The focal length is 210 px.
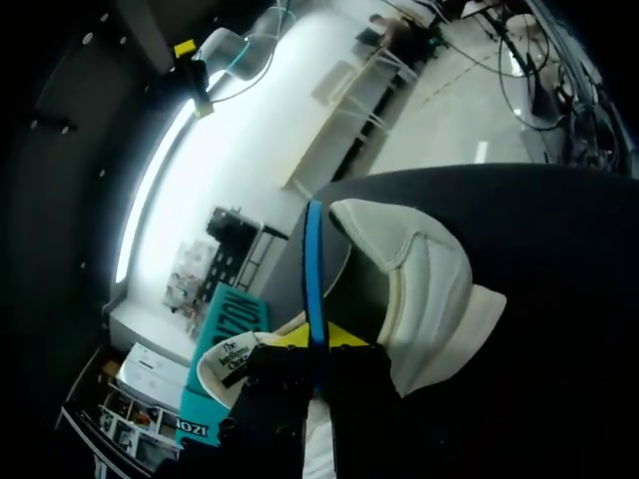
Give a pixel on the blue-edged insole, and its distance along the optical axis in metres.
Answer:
[315, 269], 0.096 metres

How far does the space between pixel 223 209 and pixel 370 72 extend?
131.48 inches

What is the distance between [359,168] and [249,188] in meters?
1.531

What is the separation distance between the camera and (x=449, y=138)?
1310 millimetres

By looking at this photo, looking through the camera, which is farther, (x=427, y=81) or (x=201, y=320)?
(x=201, y=320)

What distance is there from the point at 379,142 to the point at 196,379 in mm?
2947

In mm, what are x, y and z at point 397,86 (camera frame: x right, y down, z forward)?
(1410, -2883, 2849)

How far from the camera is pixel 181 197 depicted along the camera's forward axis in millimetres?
2479

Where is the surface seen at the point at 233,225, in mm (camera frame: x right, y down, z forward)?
(-1041, -234, 2365)

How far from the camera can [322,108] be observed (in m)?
2.708

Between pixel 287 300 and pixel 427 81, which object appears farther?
pixel 427 81

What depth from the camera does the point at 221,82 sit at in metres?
2.271

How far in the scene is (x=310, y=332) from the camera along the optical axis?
9.4 centimetres

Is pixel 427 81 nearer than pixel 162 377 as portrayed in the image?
No

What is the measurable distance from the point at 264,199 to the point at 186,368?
110.31 inches

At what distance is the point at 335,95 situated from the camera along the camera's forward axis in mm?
2710

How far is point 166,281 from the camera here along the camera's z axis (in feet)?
8.623

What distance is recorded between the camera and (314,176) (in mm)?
2943

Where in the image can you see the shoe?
(424, 299)
